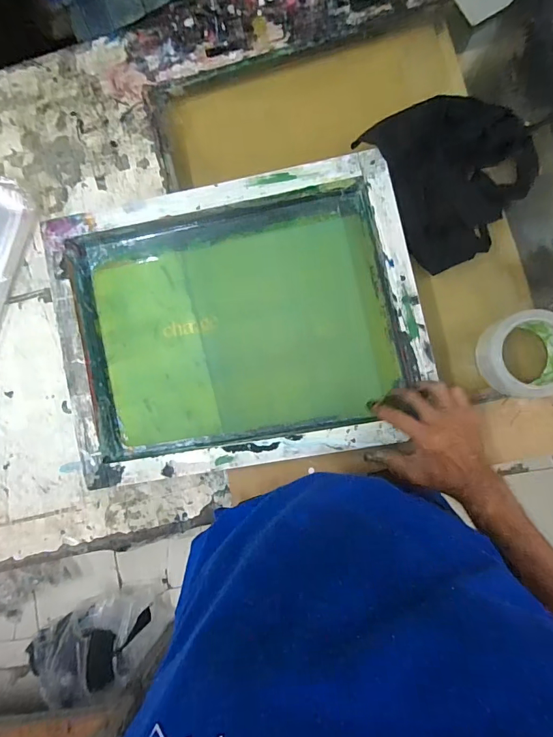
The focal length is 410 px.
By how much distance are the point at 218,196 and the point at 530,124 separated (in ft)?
1.35

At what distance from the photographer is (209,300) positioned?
56.2 centimetres

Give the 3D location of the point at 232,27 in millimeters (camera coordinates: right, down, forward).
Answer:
(-60, -468, 562)

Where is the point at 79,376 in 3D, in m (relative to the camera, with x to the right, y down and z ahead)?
(-0.259, 0.011, 0.537)

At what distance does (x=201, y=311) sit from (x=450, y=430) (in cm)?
34.7

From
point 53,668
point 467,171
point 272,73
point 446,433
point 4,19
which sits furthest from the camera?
point 53,668

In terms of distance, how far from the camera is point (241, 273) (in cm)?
56.1

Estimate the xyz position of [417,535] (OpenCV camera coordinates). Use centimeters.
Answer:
(11.8, 13.9, 34.1)

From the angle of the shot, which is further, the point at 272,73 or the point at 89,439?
the point at 272,73

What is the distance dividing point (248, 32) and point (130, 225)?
1.030 feet

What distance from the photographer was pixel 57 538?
1.836ft

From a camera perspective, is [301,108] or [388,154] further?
[301,108]

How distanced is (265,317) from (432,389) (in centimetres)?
23.5

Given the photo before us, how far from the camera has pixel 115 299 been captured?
1.889 feet

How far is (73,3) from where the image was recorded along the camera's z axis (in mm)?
740

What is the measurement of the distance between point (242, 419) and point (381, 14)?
57.8cm

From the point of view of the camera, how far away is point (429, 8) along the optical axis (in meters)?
0.55

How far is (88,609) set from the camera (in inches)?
48.67

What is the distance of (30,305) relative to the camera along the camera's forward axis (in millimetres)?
585

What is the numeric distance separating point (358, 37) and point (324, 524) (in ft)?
2.07

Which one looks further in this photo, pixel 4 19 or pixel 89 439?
pixel 4 19

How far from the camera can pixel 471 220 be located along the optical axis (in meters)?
0.52

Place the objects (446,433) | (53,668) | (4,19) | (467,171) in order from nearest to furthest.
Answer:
(446,433), (467,171), (4,19), (53,668)
